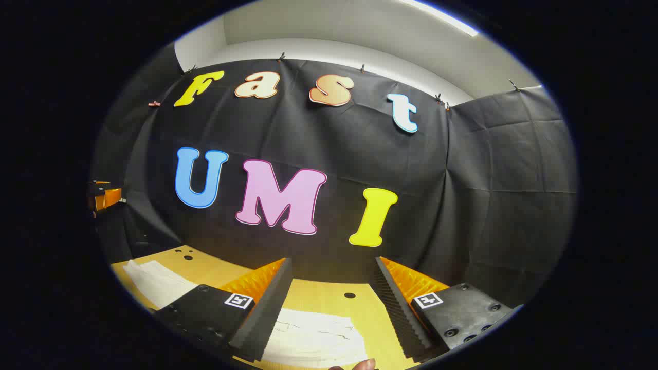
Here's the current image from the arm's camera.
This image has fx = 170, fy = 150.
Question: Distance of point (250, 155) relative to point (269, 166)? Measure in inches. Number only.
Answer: 4

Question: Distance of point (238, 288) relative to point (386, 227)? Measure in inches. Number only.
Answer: 28

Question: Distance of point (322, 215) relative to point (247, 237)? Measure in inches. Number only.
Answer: 14

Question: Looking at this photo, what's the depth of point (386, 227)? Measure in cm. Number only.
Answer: 71

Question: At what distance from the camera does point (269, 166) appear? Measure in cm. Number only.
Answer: 64

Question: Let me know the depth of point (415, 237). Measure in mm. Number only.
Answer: 735

